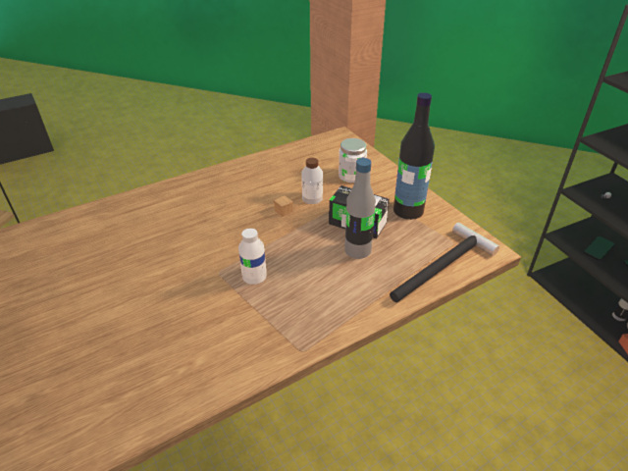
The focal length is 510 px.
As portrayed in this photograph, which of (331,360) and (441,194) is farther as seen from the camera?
(441,194)

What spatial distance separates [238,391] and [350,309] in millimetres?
269

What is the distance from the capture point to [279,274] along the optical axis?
42.69 inches

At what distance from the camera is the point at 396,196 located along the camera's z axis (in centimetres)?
121.1

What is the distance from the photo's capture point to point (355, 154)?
4.224 feet

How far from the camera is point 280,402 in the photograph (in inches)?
73.25

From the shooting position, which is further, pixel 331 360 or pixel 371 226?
pixel 371 226

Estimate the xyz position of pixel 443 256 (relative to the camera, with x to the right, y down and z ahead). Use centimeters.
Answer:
(27.8, 4.5, 108.8)

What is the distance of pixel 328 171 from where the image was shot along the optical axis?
139.2 centimetres

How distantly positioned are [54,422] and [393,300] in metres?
0.630

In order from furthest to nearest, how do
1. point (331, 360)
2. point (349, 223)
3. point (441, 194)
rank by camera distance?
1. point (441, 194)
2. point (349, 223)
3. point (331, 360)

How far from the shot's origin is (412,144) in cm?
110.5

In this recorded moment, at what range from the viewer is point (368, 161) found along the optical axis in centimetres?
99.4

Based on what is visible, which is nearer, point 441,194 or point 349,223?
point 349,223

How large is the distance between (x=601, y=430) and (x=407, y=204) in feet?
4.039

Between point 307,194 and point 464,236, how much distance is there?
1.279 ft

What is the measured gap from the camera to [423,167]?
113.1cm

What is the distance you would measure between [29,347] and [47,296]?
0.128 meters

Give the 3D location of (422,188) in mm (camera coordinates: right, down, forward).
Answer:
(252, -108, 1172)

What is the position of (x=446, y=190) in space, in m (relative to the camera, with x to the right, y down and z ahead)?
(0.760, -0.255, 2.881)

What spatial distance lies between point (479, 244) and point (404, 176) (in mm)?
228

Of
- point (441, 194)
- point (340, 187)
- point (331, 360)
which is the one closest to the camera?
point (331, 360)

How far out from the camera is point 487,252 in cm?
112.6
